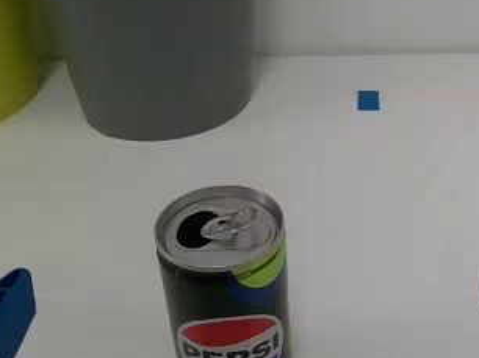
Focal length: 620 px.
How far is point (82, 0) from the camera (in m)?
0.46
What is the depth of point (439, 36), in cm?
63.2
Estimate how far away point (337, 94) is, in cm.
56.9
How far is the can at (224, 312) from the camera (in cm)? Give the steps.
True span ≈ 4.9 cm
Endpoints: (167, 316), (287, 309)
Span in the image = √((287 − 167)² + (316 − 309)²) = 120 px
Depth = focal length × true span ÷ span in the image = 620 × 4.9 ÷ 120 = 25.3 cm
